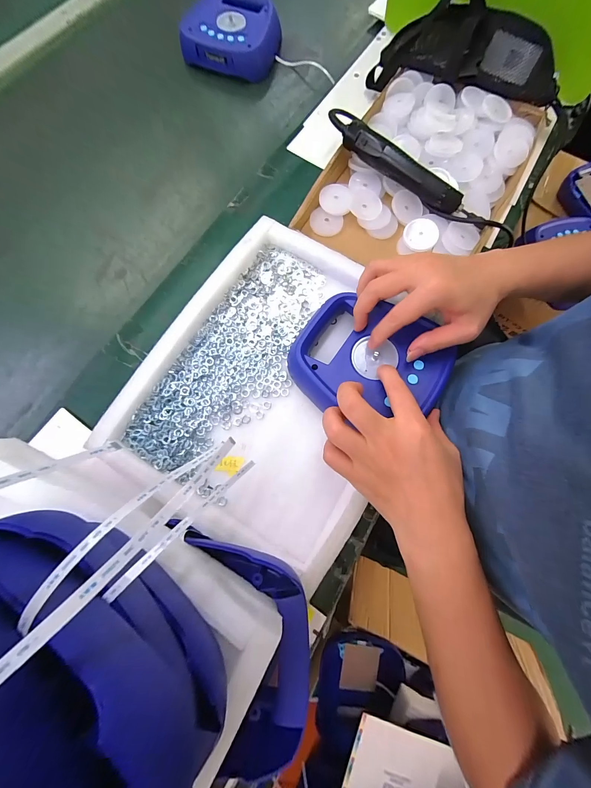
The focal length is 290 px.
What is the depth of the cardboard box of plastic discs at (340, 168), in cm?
46.4
